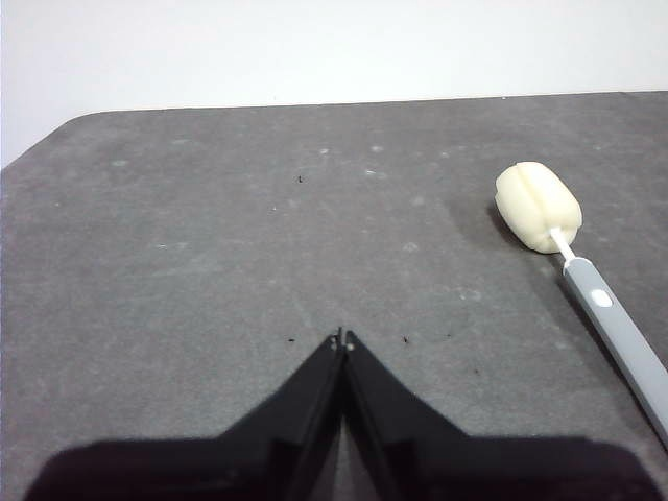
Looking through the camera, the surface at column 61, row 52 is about 654mm away.
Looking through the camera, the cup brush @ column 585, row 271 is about 316mm away.
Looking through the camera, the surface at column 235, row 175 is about 508mm away.
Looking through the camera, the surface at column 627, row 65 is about 719mm away.
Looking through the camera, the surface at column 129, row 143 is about 596mm away.
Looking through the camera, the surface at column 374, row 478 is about 84mm away.
